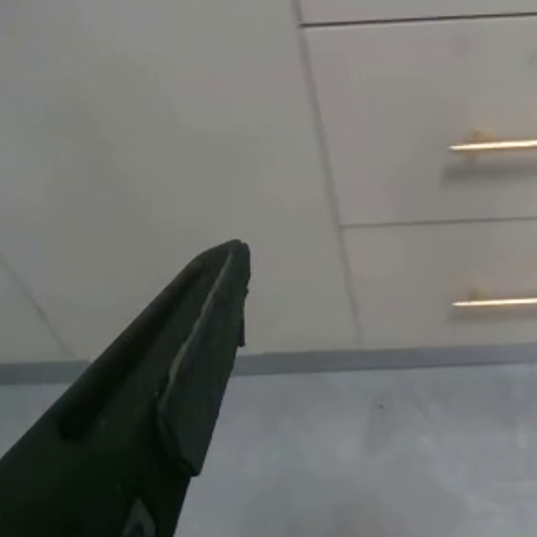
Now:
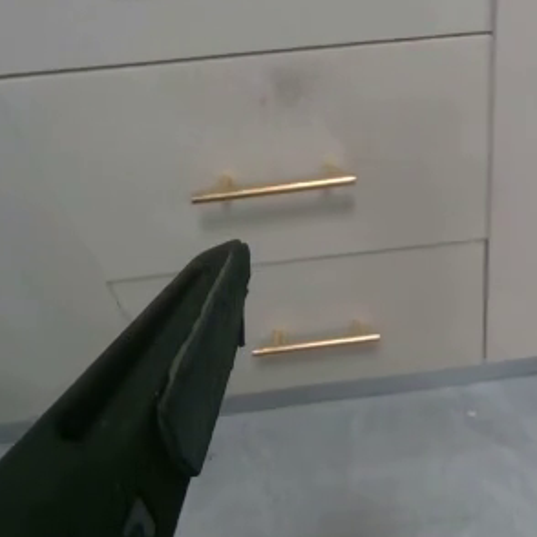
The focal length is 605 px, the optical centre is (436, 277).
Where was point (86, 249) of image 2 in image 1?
[332, 190]
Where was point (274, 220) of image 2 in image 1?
[507, 177]
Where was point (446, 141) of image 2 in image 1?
out of view
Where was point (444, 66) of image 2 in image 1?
out of view
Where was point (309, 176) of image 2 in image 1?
out of view
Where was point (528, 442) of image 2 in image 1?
out of view
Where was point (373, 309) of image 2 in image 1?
out of view
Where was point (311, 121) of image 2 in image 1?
out of view
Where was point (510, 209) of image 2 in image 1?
out of view
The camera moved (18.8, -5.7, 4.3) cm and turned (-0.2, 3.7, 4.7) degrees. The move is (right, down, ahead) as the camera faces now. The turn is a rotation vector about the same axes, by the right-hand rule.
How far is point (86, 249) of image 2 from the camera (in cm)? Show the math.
Match in image 1: (332, 190)
Lens distortion: small
With the camera's turn undone = (332, 190) rotated by (0.2, -3.7, -4.7) degrees = (284, 197)
Parallax in x = 284 - 86 = 198 px
Pixels from centre = 284 - 436 = -152 px
Depth = (focal length * move right - pixels from centre * move ahead) / parallax = (605 * 18.8 - (-152) * 4.3) / 198 = (11374 - (-653.6)) / 198 = 12027.6 / 198 = 60.7 cm
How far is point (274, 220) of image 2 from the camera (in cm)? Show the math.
Match in image 1: (507, 177)
Lens distortion: small
With the camera's turn undone = (507, 177) rotated by (0.2, -3.7, -4.7) degrees = (459, 171)
Parallax in x = 459 - 274 = 185 px
Pixels from centre = 459 - 436 = 23 px
Depth = (focal length * move right - pixels from centre * move ahead) / parallax = (605 * 18.8 - 23 * 4.3) / 185 = (11374 - 98.9) / 185 = 11275.1 / 185 = 60.9 cm
